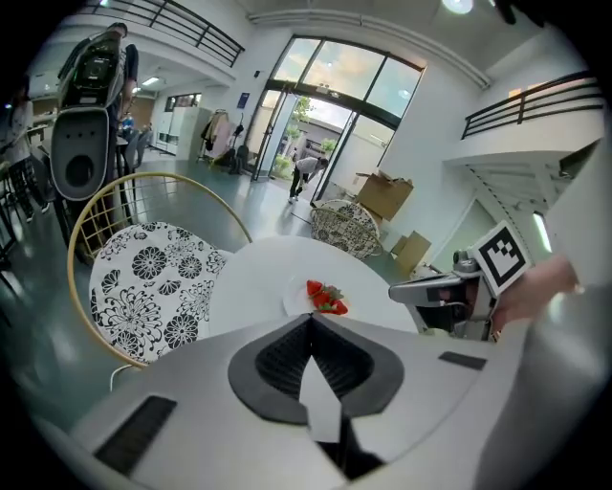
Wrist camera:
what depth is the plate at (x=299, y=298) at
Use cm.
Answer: 26.9 centimetres
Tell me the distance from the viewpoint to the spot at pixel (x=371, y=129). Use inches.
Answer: 102.4 inches
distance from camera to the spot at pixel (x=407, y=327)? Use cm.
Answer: 30.2 centimetres
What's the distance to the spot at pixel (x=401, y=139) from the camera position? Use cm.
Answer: 229.2 centimetres
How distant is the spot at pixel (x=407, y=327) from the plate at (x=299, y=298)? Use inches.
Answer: 11.8 inches
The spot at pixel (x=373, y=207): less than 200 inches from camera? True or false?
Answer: true
